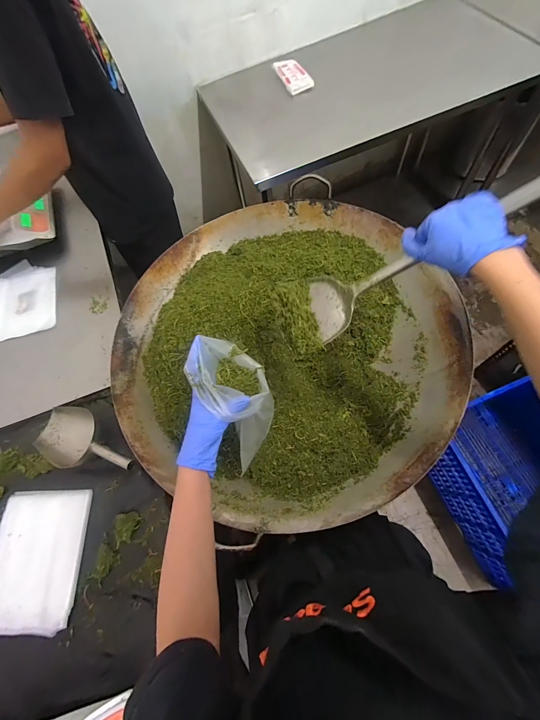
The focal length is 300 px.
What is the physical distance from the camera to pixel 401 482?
531 millimetres

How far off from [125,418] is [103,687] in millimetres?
470

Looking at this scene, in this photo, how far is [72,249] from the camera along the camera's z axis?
2.956ft

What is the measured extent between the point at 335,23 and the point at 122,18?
83.3cm

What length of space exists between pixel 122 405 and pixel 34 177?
1.828 ft

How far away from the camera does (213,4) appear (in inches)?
42.60

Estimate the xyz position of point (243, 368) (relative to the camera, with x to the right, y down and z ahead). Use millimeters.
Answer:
(-43, 15, 486)

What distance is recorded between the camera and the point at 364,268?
773 mm

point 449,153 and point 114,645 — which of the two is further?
point 449,153

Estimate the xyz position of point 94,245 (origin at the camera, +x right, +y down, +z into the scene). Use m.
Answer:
(-0.525, -0.342, 0.885)

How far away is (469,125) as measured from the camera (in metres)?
1.612

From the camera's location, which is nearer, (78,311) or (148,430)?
(148,430)

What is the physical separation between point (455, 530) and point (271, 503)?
43.53 inches

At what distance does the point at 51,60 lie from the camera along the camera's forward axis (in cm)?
58.4

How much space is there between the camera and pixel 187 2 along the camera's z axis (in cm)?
104.9

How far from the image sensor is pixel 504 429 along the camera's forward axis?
4.276ft

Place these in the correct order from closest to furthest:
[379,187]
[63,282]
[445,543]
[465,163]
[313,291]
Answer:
[313,291] → [63,282] → [445,543] → [465,163] → [379,187]

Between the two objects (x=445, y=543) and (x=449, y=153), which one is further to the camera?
(x=449, y=153)

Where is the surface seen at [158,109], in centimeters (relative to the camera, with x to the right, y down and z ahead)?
(-48.2, -107.9, 127.5)

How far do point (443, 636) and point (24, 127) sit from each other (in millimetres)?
1000

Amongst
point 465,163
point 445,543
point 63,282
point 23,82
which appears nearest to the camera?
point 23,82

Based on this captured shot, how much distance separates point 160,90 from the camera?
4.019 ft

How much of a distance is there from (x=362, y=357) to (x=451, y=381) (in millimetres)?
242
